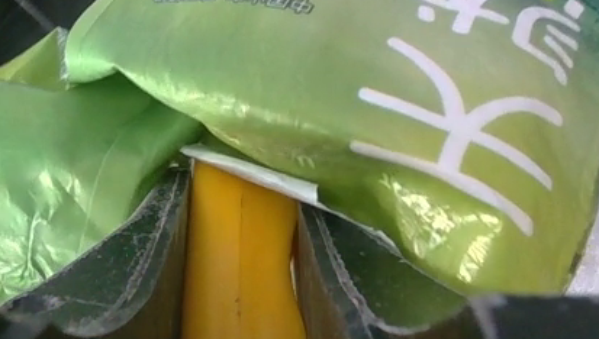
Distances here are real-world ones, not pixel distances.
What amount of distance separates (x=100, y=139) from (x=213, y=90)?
0.036 m

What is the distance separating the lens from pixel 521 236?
0.339ft

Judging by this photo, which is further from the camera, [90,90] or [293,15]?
[90,90]

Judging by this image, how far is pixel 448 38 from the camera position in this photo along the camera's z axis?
0.110m

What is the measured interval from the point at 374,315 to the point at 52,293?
0.039 metres

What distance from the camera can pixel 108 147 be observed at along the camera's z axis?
12.7cm

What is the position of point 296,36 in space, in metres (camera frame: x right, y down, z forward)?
(-0.001, -0.023, 0.108)

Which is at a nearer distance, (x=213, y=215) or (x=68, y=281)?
(x=68, y=281)

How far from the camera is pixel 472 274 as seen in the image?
0.100 metres

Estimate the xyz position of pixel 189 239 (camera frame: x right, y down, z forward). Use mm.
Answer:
(-20, 12, 112)

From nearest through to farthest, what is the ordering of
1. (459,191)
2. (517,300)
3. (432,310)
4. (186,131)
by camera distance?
(517,300), (432,310), (459,191), (186,131)

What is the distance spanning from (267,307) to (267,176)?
0.024 m

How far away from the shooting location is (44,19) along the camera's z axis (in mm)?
198

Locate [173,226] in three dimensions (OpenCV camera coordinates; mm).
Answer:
(-21, 9, 105)

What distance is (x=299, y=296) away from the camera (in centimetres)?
10.7

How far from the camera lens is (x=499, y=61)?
0.110 m

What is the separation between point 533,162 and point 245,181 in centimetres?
5.0

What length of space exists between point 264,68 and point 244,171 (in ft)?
0.066

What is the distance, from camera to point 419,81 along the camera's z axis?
0.106 m

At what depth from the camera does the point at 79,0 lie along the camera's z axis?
0.650 feet

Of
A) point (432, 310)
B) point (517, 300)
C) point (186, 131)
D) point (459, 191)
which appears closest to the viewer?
point (517, 300)

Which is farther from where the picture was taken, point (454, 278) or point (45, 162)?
point (45, 162)

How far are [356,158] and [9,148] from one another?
76 mm
